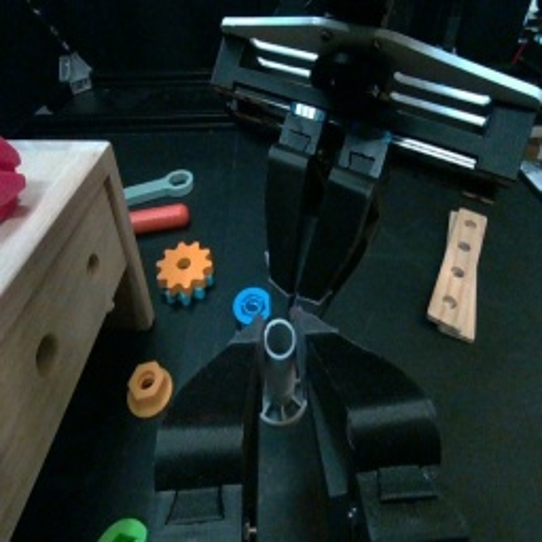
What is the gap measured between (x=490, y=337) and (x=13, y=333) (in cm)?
32.9

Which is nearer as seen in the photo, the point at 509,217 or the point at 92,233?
the point at 92,233

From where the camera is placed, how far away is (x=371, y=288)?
31.5 cm

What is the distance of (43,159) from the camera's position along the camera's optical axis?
0.200 m

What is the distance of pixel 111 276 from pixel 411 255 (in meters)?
0.281

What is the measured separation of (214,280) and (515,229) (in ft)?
1.098

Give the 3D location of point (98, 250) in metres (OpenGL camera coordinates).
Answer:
(-0.111, 0.011, -0.212)

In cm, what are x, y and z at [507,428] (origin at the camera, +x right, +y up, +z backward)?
(16.6, -8.2, -23.2)

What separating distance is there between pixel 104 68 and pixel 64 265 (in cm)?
58.0

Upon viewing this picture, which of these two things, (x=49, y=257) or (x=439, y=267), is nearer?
(x=49, y=257)

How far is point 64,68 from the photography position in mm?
600

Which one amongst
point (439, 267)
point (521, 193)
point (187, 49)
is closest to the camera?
point (439, 267)

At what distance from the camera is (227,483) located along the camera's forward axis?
0.070 meters

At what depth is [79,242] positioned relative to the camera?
19.1cm

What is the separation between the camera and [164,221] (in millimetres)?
363

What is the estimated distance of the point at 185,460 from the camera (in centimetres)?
6.9

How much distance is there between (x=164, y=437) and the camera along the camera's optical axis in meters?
0.071

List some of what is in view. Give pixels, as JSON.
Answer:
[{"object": "blue washer", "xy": [253, 310]}]
